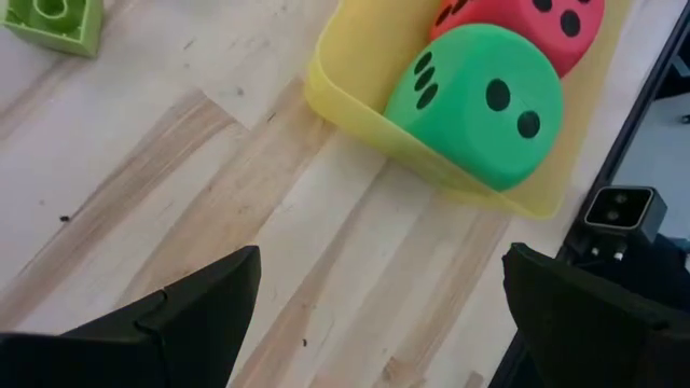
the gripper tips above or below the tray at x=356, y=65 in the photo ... below
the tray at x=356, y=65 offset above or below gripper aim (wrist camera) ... up: 0.059 m
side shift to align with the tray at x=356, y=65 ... left: 0.005 m
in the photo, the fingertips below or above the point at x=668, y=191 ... below
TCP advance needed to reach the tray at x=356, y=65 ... 0.170 m
